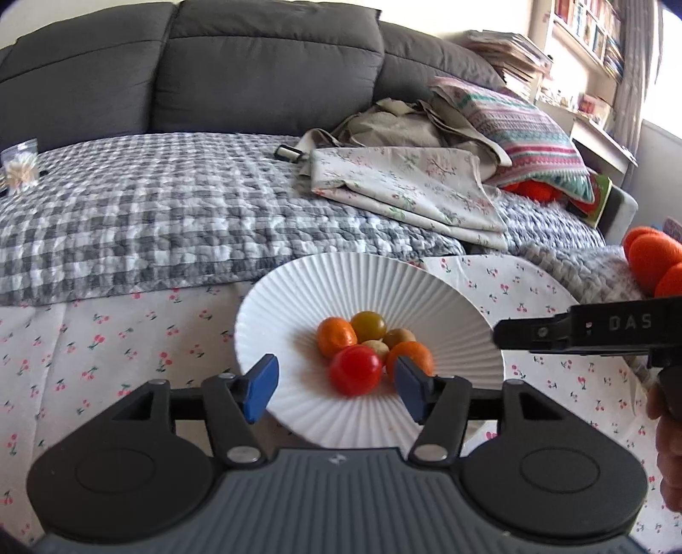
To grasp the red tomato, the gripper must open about 1.5 in.
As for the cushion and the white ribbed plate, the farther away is the cushion.
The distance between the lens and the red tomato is 8.4 in.
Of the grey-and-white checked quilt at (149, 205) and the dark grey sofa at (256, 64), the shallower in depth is the grey-and-white checked quilt.
